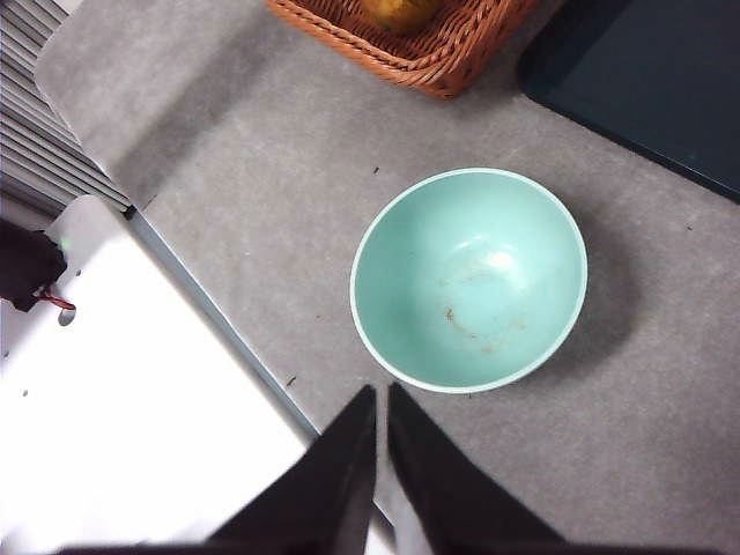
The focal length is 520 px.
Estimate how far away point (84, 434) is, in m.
0.387
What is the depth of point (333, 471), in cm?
8.3
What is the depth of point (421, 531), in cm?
8.0
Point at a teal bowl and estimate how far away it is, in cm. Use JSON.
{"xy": [467, 278], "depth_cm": 31.6}
